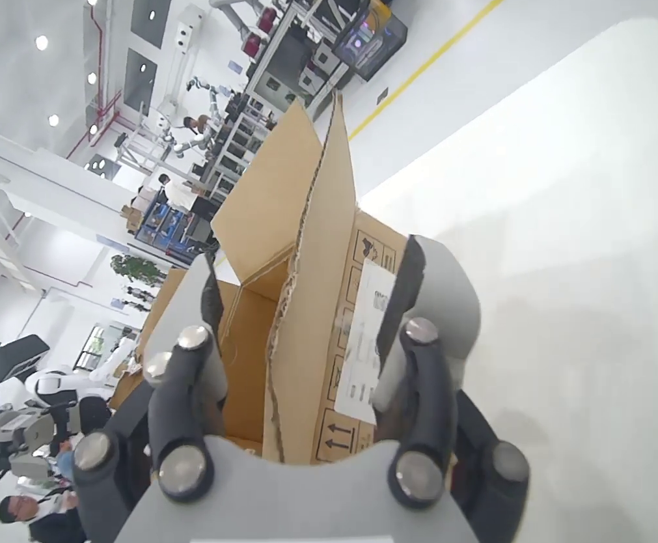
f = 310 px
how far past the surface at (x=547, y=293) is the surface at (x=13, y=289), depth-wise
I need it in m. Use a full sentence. Measured from the camera, the surface at (x=13, y=289) sits behind the surface at (x=547, y=293) by 4.015 m.
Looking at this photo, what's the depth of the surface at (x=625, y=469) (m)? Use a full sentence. The surface at (x=625, y=469) has a depth from the camera of 0.184 m.
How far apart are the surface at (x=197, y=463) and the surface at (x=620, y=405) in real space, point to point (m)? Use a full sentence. Measured point to point, the surface at (x=197, y=463) and the surface at (x=620, y=405) are 0.259 m apart.
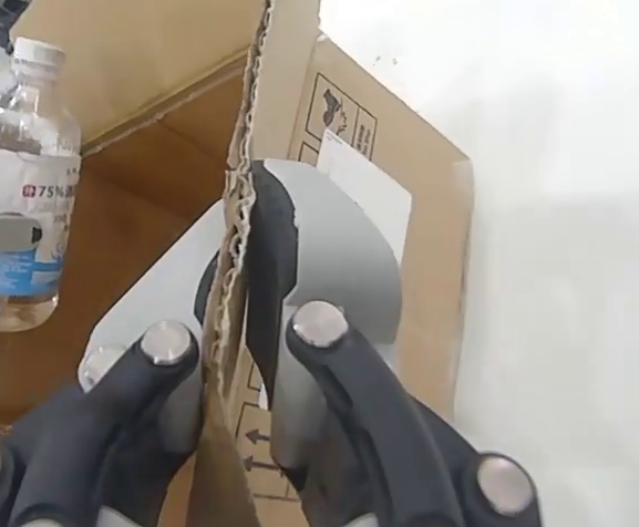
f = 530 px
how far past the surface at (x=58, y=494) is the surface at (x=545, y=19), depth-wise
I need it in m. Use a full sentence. Measured from the camera, the surface at (x=545, y=19) sits behind the surface at (x=58, y=494) by 0.288 m.
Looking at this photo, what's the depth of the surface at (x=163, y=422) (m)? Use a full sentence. The surface at (x=163, y=422) has a depth from the camera of 0.079 m.
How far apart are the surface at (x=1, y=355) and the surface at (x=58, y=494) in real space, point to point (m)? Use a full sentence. Measured point to point, the surface at (x=1, y=355) and the surface at (x=58, y=494) are 0.390 m apart.
